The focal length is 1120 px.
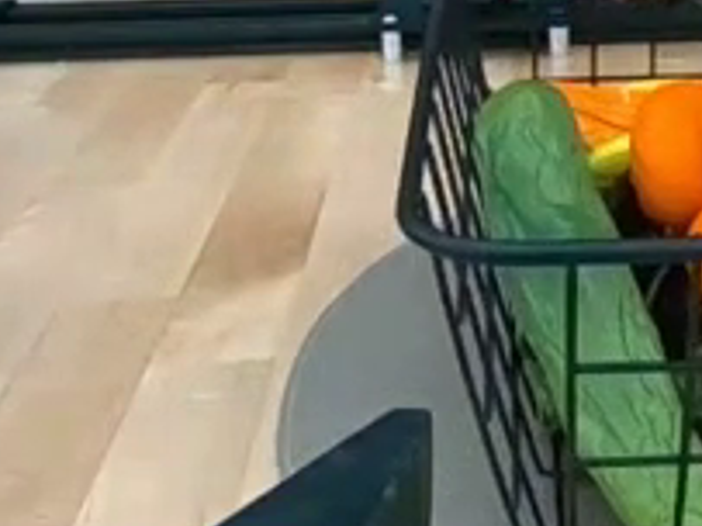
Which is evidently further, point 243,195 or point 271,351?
point 243,195

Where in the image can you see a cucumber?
(589, 333)

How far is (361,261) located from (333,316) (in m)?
0.047

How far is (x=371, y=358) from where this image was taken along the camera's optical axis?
16.25 inches

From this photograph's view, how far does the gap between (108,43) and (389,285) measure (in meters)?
0.388

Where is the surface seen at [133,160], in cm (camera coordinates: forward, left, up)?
(60.4, 10.9, 5.3)

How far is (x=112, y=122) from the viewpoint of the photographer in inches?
25.73

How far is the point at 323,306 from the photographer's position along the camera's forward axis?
45.1cm

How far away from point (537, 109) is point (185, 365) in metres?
0.171

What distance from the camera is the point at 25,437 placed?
393 millimetres

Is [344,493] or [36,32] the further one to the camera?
[36,32]

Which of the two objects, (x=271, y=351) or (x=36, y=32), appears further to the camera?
(x=36, y=32)

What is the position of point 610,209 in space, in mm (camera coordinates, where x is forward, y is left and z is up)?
(329, -78, 16)

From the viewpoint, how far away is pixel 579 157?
0.314 metres

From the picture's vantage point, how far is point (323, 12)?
77.4 centimetres

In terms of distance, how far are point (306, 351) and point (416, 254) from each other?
0.274ft

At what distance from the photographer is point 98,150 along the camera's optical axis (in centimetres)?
61.8

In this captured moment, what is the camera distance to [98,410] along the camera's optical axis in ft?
1.322
